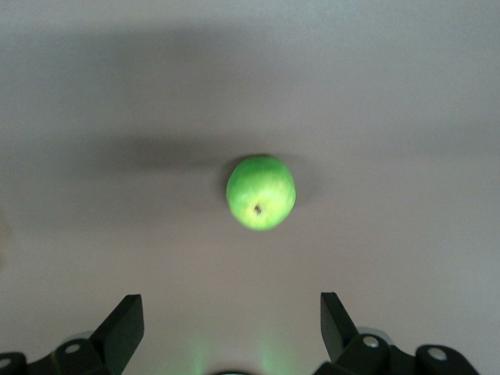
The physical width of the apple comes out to 0.082 meters.
